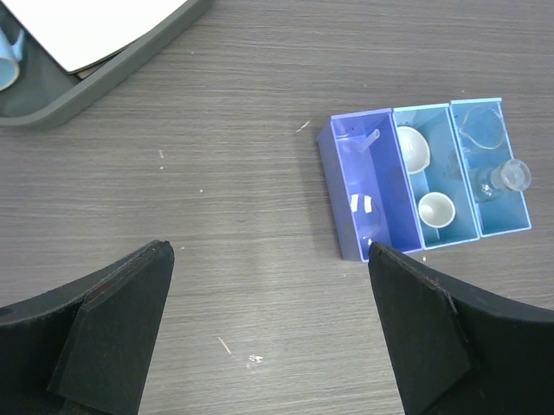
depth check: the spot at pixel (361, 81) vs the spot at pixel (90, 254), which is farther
the spot at pixel (361, 81)
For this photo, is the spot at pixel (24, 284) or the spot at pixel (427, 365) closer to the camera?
the spot at pixel (427, 365)
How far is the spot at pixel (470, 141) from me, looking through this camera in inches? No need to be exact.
roughly 17 inches
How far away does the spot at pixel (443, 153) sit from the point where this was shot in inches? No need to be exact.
roughly 17 inches
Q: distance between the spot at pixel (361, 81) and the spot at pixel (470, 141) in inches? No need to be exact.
roughly 7 inches
